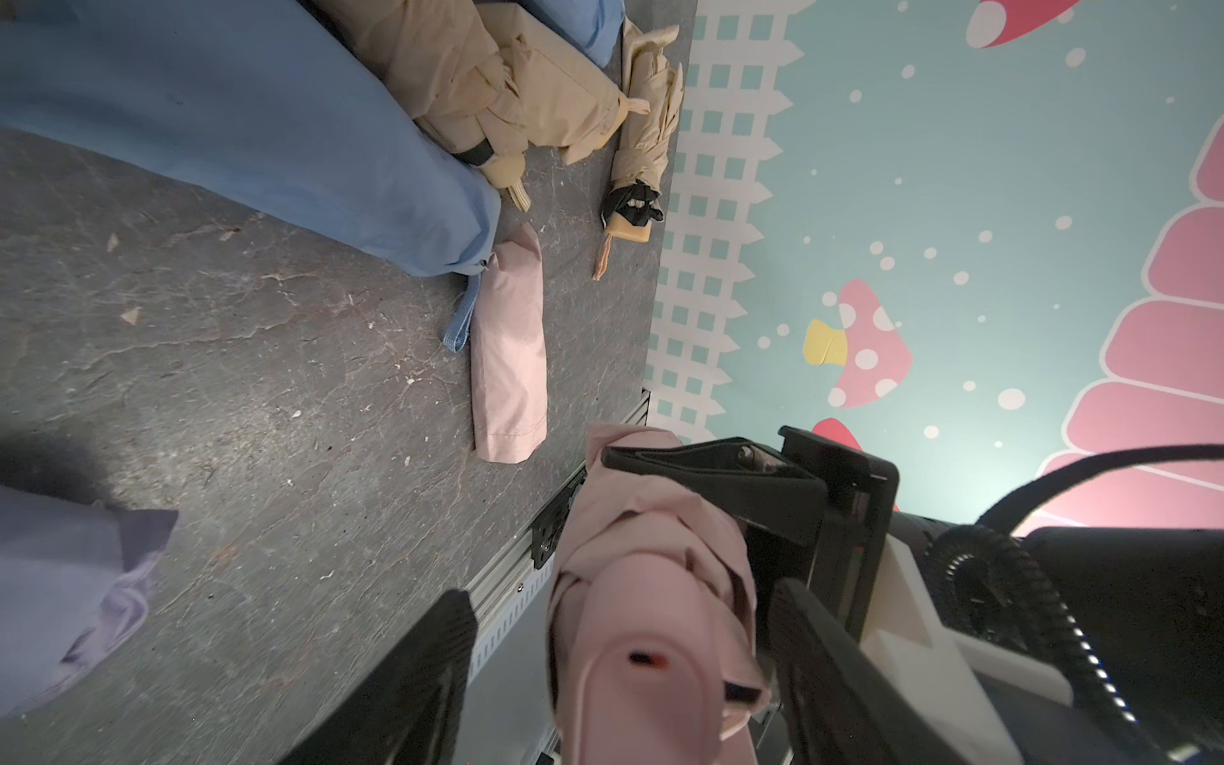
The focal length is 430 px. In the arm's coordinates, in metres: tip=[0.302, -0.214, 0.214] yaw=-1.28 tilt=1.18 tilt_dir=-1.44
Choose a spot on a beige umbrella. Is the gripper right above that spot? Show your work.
Beige umbrella: pixel (631, 208)
Spot straight below the gripper: (124, 393)
Gap right in the picture: about 0.406 m
Gap up in the picture: about -0.039 m, after correcting for the viewing angle (in raw pixels, the point is above the landing spot)
Picture right, in the arm's axes = (cos(yaw), sin(yaw)) = (cos(-1.28), sin(-1.28)) = (0.287, -0.958)
Picture up, in the arm's axes = (-sin(yaw), cos(yaw)) = (0.958, 0.287)
Move = gap right * picture right + gap up * picture up = 0.406 * (0.287, -0.958) + (-0.039) * (0.958, 0.287) = (0.079, -0.400) m
Goal = tip + move = (0.302, -0.214) + (0.079, -0.400) = (0.381, -0.614) m
Distance to move = sqrt(0.079^2 + (-0.400)^2) = 0.408 m
Lined up (within 0.02 m)? 0.408 >= 0.02, so no
